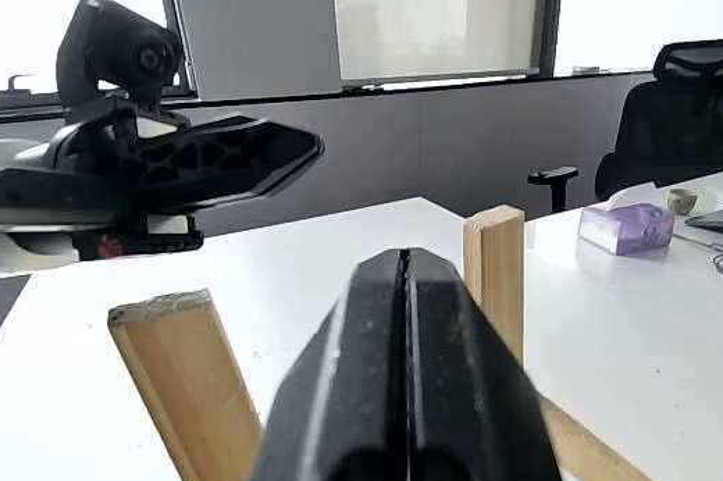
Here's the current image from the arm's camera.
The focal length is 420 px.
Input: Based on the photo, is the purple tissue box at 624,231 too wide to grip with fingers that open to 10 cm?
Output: no
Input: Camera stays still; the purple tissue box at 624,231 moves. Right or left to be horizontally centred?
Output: left
